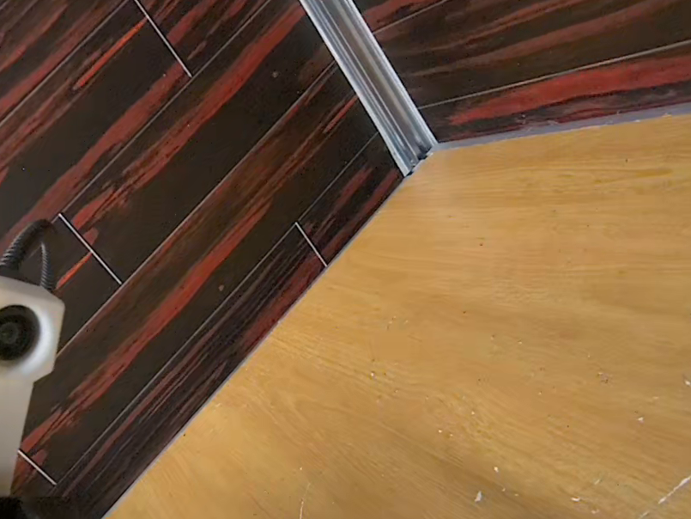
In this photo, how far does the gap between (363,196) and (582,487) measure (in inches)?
21.76

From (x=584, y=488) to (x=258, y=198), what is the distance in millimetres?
512

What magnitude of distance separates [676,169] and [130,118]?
51.4 cm

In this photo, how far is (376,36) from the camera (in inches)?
31.11

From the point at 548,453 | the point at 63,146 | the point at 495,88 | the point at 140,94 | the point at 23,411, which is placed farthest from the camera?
the point at 495,88

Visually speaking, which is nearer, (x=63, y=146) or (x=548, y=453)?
(x=548, y=453)

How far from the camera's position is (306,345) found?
25.18 inches

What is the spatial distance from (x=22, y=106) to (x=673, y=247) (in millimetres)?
597

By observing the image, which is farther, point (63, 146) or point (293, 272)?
point (293, 272)

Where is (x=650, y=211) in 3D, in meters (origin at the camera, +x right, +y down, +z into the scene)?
(0.211, -0.028, 0.520)

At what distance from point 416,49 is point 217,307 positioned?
373 mm

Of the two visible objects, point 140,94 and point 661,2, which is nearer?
point 661,2

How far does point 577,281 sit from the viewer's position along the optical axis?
50.1 cm

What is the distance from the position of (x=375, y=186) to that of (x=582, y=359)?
19.02 inches

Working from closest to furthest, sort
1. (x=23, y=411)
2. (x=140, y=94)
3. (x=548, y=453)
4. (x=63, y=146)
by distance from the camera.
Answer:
1. (x=23, y=411)
2. (x=548, y=453)
3. (x=63, y=146)
4. (x=140, y=94)

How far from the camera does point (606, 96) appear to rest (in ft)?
2.16

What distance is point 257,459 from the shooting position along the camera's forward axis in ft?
1.75

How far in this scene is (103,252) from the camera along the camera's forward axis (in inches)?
25.65

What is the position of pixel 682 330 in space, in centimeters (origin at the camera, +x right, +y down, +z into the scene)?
(19.1, 4.4, 42.1)

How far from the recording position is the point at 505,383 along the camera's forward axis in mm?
455

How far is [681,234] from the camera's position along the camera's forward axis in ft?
1.59

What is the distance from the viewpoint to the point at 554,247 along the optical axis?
0.55m

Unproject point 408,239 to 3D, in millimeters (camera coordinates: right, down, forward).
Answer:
(59, -18, 691)
